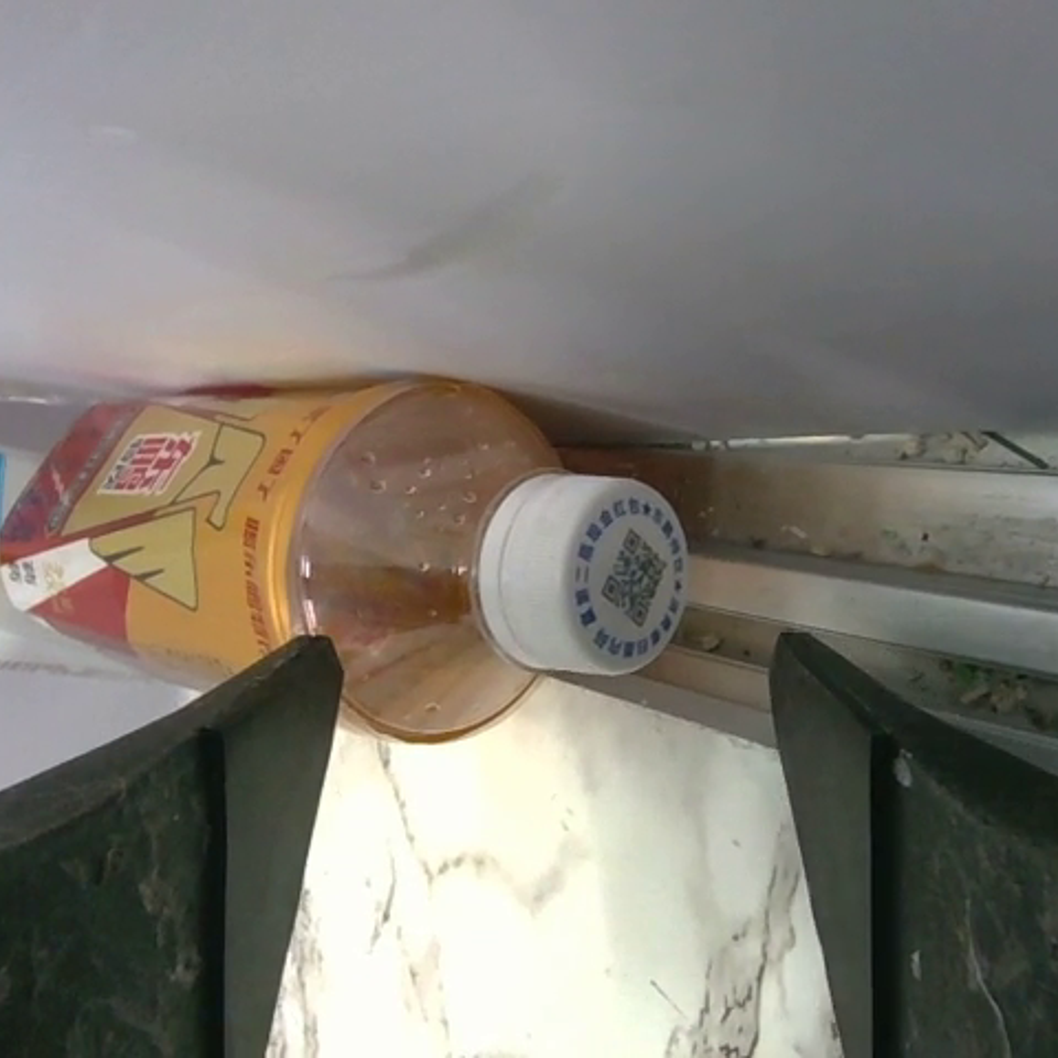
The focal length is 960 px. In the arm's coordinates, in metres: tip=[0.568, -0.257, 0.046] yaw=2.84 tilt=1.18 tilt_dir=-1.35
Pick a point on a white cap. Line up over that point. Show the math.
White cap: at (583, 563)
Going straight down, the gripper lands at: (686, 644)
Offset right in the image: about 0.018 m, ignoring height (the point only appears left of the landing spot because of the viewpoint)
Offset up in the image: about 0.014 m
Image right, in the arm's axes = (cos(yaw), sin(yaw)) = (cos(2.84), sin(2.84)) = (-0.955, 0.297)
Image up, in the arm's axes = (-sin(yaw), cos(yaw)) = (-0.297, -0.955)
Move = offset right * image right + offset up * image up = 0.018 * (-0.955, 0.297) + 0.014 * (-0.297, -0.955) = (-0.021, -0.008) m
Target = tip + move = (0.568, -0.257) + (-0.021, -0.008) = (0.547, -0.265) m
Distance to move = sqrt((-0.021)^2 + (-0.008)^2) = 0.022 m
Lined up before the move (within 0.02 m)? 0.022 >= 0.02, so no
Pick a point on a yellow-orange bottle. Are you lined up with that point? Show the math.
Yellow-orange bottle: at (369, 516)
Going straight down, the gripper lands at: (686, 644)
Offset right in the image: about -0.015 m
Offset up in the image: about 0.021 m
Image right, in the arm's axes = (cos(yaw), sin(yaw)) = (cos(2.84), sin(2.84)) = (-0.955, 0.297)
Image up, in the arm's axes = (-sin(yaw), cos(yaw)) = (-0.297, -0.955)
Move = offset right * image right + offset up * image up = -0.015 * (-0.955, 0.297) + 0.021 * (-0.297, -0.955) = (0.008, -0.025) m
Target = tip + move = (0.568, -0.257) + (0.008, -0.025) = (0.576, -0.282) m
Distance to move = sqrt(0.008^2 + (-0.025)^2) = 0.026 m
Lined up (within 0.02 m)? 0.026 >= 0.02, so no
